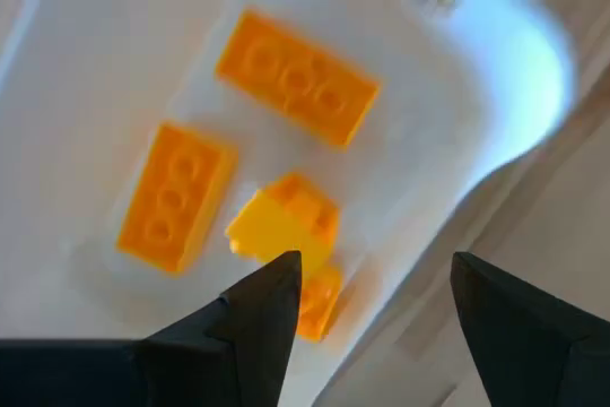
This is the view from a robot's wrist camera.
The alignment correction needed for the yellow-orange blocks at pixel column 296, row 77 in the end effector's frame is 3.3 centimeters to the left and 5.4 centimeters up.
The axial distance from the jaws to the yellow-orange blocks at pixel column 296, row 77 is 7.2 centimeters.
